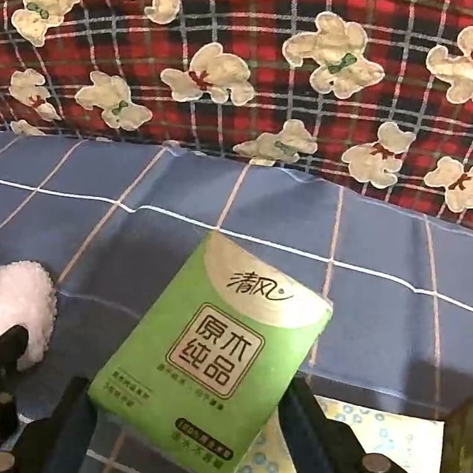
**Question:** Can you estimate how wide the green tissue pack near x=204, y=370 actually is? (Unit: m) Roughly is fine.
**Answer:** 0.05

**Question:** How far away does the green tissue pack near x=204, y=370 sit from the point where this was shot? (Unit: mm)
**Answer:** 107

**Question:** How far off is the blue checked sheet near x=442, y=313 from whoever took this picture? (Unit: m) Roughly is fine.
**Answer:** 0.24

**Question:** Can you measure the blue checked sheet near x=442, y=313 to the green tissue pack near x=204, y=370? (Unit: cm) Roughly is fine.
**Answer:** 23

